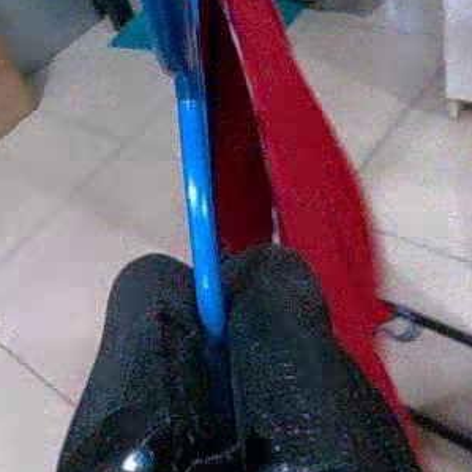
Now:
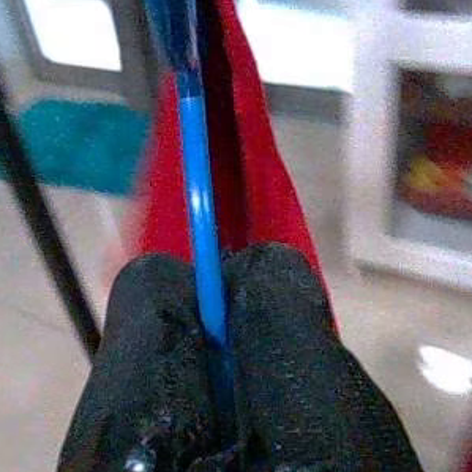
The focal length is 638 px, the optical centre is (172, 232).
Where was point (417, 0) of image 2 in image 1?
out of view
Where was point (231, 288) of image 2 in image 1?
on the gripper
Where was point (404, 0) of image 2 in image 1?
out of view
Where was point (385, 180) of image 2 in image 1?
out of view
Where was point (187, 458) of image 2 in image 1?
on the gripper
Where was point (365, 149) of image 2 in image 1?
out of view
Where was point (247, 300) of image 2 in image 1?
on the gripper
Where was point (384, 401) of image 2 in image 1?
on the gripper
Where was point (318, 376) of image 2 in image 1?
on the gripper
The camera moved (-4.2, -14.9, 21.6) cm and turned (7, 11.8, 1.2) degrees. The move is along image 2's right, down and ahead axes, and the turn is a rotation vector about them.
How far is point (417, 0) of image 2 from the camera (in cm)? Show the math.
In image 1: out of view, so can't triangulate
Estimated depth ≈ 75.3 cm
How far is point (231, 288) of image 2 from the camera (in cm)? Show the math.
In image 1: it moves with the camera, so can't triangulate
Estimated depth ≈ 8.6 cm
